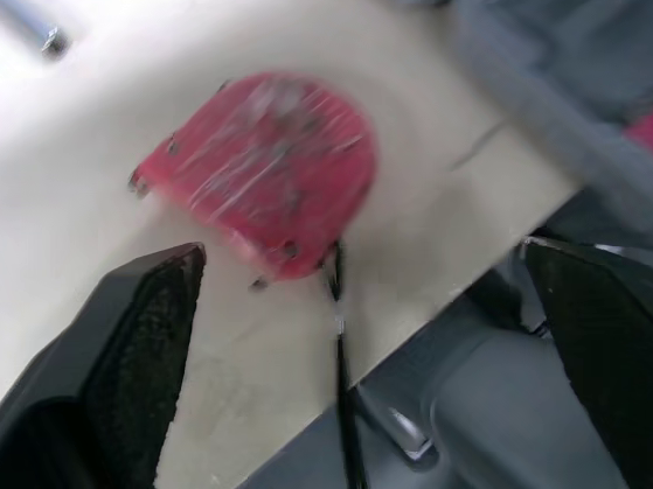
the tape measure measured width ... 5.7 cm
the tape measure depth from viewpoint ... 12.8 cm
